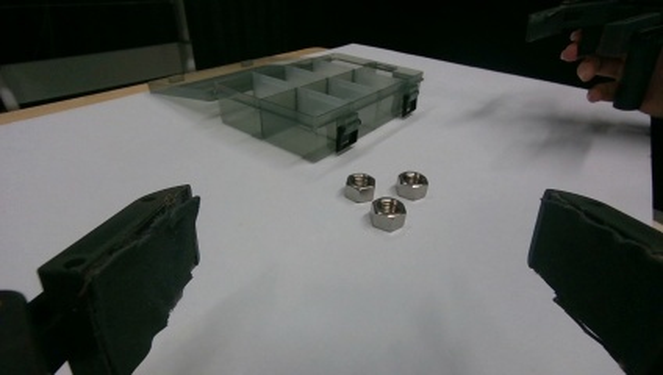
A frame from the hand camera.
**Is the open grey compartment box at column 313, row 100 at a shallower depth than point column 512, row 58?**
Yes

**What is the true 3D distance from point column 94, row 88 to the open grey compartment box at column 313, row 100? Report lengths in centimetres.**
164.5 centimetres

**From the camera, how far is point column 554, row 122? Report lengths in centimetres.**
39.6 centimetres

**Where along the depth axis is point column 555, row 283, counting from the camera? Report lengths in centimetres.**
8.2 centimetres

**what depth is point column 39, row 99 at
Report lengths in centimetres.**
138.8 centimetres

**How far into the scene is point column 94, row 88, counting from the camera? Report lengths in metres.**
1.526 metres

